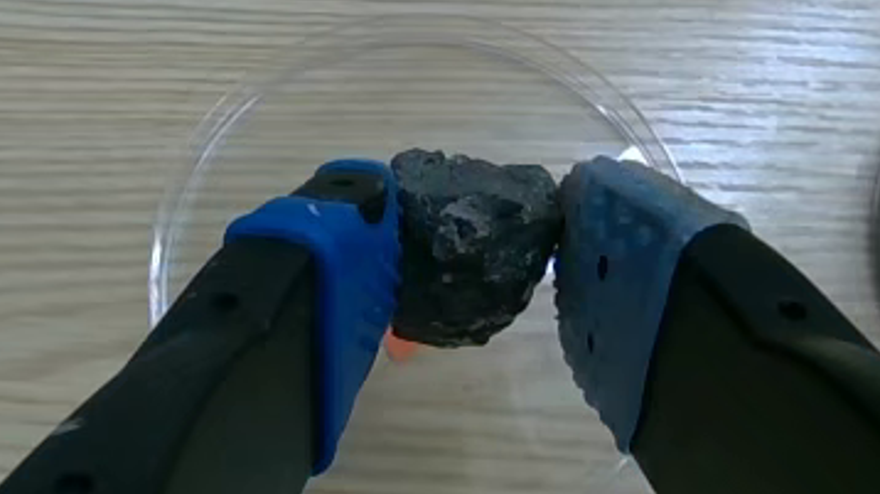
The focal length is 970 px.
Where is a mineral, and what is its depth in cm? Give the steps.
Pixel: (473, 242)
Opposite edges: (476, 160), (476, 345)
Span in pixels = 345 - 160 = 185 px
Actual span ~ 3.0 cm
Depth = focal length * actual span / span in pixels = 970 * 3.0 / 185 = 15.7 cm
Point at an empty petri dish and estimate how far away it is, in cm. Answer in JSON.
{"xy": [244, 141], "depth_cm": 18.2}
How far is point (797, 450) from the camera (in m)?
0.09
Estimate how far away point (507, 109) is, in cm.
18.4
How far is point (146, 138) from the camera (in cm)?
18.3
